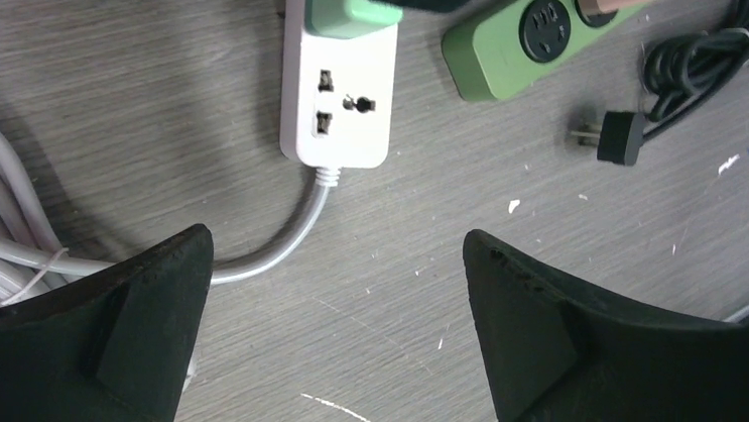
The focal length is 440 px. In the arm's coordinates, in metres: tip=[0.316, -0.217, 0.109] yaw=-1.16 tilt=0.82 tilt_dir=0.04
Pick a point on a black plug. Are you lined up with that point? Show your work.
Black plug: pixel (615, 136)
Where the gripper would land if lowered straight down: (275, 196)
Gap right in the image ≈ 0.207 m
Gap up in the image ≈ 0.033 m
Image right, in the arm's axes = (cos(yaw), sin(yaw)) = (cos(-1.16), sin(-1.16)) = (0.399, -0.917)
Image up, in the arm's axes = (-sin(yaw), cos(yaw)) = (0.917, 0.399)
Move = gap right * image right + gap up * image up = 0.207 * (0.399, -0.917) + 0.033 * (0.917, 0.399) = (0.113, -0.177) m
Goal = tip + move = (0.316, -0.217) + (0.113, -0.177) = (0.429, -0.394) m
Distance to move = sqrt(0.113^2 + (-0.177)^2) = 0.210 m
Lined up (within 0.02 m)? 0.210 >= 0.02, so no
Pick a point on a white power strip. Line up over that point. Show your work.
White power strip: pixel (339, 71)
Where the gripper would land if lowered straight down: (275, 196)
Gap right in the image ≈ 0.023 m
Gap up in the image ≈ 0.063 m
Image right, in the arm's axes = (cos(yaw), sin(yaw)) = (cos(-1.16), sin(-1.16)) = (0.399, -0.917)
Image up, in the arm's axes = (-sin(yaw), cos(yaw)) = (0.917, 0.399)
Move = gap right * image right + gap up * image up = 0.023 * (0.399, -0.917) + 0.063 * (0.917, 0.399) = (0.067, 0.004) m
Goal = tip + move = (0.316, -0.217) + (0.067, 0.004) = (0.383, -0.213) m
Distance to move = sqrt(0.067^2 + 0.004^2) = 0.067 m
Lined up to begin with (within 0.02 m)? 0.067 >= 0.02, so no
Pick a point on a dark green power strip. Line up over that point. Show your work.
Dark green power strip: pixel (493, 68)
Where the gripper would land if lowered straight down: (275, 196)
Gap right in the image ≈ 0.113 m
Gap up in the image ≈ 0.070 m
Image right, in the arm's axes = (cos(yaw), sin(yaw)) = (cos(-1.16), sin(-1.16)) = (0.399, -0.917)
Image up, in the arm's axes = (-sin(yaw), cos(yaw)) = (0.917, 0.399)
Move = gap right * image right + gap up * image up = 0.113 * (0.399, -0.917) + 0.070 * (0.917, 0.399) = (0.109, -0.076) m
Goal = tip + move = (0.316, -0.217) + (0.109, -0.076) = (0.425, -0.293) m
Distance to move = sqrt(0.109^2 + (-0.076)^2) = 0.133 m
Lined up to begin with (within 0.02 m)? 0.133 >= 0.02, so no
